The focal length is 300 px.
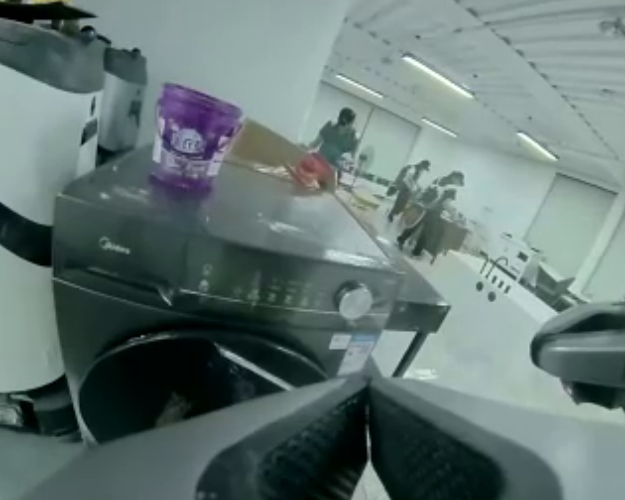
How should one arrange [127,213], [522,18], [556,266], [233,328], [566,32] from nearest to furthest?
[127,213] < [233,328] < [566,32] < [522,18] < [556,266]

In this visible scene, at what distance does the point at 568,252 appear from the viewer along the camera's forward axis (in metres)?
4.168

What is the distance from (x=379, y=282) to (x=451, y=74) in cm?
452.7

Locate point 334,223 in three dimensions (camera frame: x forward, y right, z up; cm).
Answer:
(69.6, 5.0, 6.3)

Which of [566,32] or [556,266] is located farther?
[556,266]

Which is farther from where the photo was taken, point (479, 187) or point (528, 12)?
point (479, 187)

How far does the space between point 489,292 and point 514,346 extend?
602 millimetres

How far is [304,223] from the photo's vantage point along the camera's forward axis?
622mm

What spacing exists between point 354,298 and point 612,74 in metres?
3.278

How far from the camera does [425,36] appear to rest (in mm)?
2969

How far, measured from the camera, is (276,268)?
46.9cm

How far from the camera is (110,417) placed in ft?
1.707

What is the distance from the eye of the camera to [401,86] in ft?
16.679

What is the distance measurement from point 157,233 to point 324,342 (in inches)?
13.37

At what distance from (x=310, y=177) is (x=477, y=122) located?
17.290 ft

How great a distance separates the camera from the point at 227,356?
17.99 inches

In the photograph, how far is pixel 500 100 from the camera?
11.795 ft

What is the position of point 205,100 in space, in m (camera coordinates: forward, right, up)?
(0.508, -0.204, 0.270)

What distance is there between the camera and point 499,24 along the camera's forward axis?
2041 millimetres

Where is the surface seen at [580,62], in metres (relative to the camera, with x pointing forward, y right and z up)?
(1.791, 2.449, 1.754)

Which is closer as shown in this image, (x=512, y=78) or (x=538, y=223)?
(x=512, y=78)

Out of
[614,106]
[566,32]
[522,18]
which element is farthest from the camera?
[614,106]

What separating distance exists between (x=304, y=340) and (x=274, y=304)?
99 millimetres
